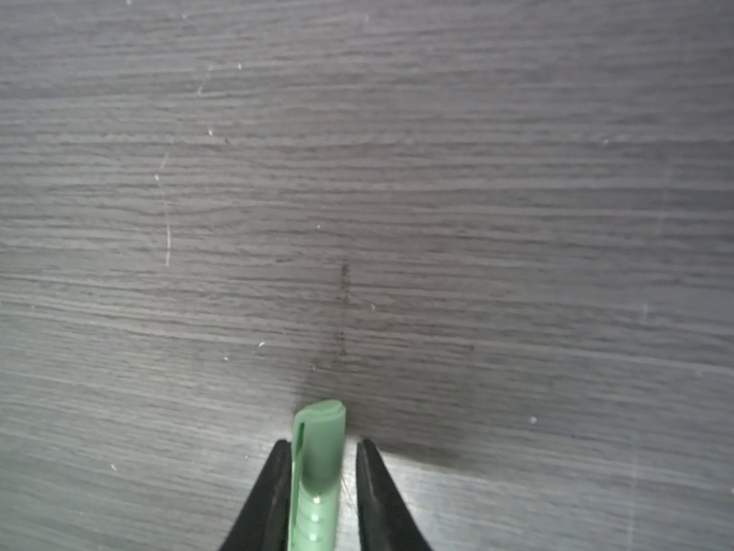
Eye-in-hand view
Would you say the spot at (536, 205) sits under 2 inches away from the camera?
1: No
2: Yes
Answer: 1
Camera distance of the spot at (586, 267)?
1: 4 inches
2: 8 inches
3: 18 inches
Answer: 1
Less than 2 inches from the camera: is that where the spot at (41, 212) is?
1: No
2: Yes
Answer: 1
Looking at this photo, what's the depth of the spot at (154, 323)?
1: 9 inches
2: 4 inches
Answer: 2
how far the spot at (154, 323) from the spot at (554, 158)
1: 2 inches
2: 5 inches
3: 3 inches
4: 10 inches
Answer: 2
Along the viewing direction, how far away is the spot at (692, 253)?
1: 1 inch
2: 4 inches
3: 7 inches
4: 2 inches
Answer: 2
What's the camera's distance to the spot at (554, 158)?
1: 4 inches
2: 2 inches
Answer: 1
